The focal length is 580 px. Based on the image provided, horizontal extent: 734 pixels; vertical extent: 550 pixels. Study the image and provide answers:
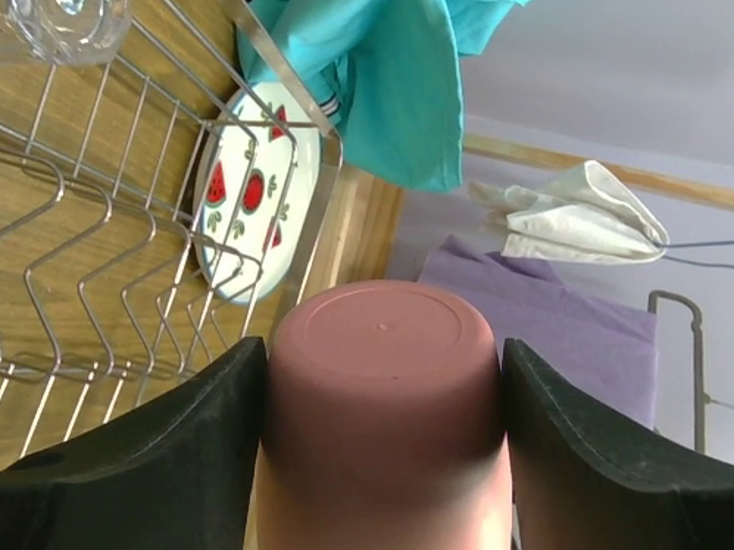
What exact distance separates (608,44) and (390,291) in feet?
2.011

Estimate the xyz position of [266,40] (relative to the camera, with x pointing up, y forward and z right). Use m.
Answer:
(0.113, 0.283, -0.048)

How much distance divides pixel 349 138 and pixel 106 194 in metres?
0.280

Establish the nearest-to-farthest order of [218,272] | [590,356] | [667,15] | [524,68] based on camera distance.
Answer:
[218,272] < [667,15] < [590,356] < [524,68]

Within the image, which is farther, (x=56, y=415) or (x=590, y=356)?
(x=590, y=356)

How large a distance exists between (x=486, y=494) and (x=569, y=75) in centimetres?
70.6

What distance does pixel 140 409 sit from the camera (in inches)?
3.91

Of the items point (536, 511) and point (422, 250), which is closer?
point (536, 511)

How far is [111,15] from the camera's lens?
207 mm

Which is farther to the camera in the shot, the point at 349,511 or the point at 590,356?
the point at 590,356

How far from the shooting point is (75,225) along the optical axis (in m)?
0.350

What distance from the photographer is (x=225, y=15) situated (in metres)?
0.432

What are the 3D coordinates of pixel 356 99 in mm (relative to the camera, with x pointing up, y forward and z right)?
(171, 563, -9)

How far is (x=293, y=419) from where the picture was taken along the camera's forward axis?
12.0 centimetres

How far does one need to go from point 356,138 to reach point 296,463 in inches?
19.14

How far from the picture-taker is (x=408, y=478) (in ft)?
0.374

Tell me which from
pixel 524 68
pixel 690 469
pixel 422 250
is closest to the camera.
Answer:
pixel 690 469

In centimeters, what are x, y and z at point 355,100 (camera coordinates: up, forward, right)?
(17.0, 56.4, -1.1)

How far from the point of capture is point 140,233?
0.406 meters

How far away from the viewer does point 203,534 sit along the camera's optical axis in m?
0.101

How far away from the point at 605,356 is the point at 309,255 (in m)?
0.369

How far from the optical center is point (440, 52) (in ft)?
1.368

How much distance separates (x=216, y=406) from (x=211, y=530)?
22 millimetres
